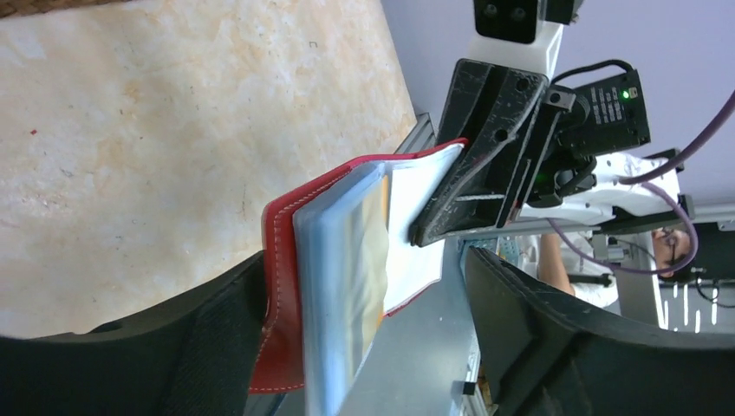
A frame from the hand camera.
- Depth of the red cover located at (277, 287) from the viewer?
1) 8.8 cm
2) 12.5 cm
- 2)
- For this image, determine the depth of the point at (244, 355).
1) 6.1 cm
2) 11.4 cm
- 2)
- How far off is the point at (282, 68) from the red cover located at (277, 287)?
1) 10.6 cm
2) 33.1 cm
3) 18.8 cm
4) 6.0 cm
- 2)
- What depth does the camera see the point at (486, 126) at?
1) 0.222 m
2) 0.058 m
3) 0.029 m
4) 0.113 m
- 1)
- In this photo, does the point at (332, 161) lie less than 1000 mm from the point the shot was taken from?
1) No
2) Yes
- 2)
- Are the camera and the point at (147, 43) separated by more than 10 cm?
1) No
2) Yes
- 2)
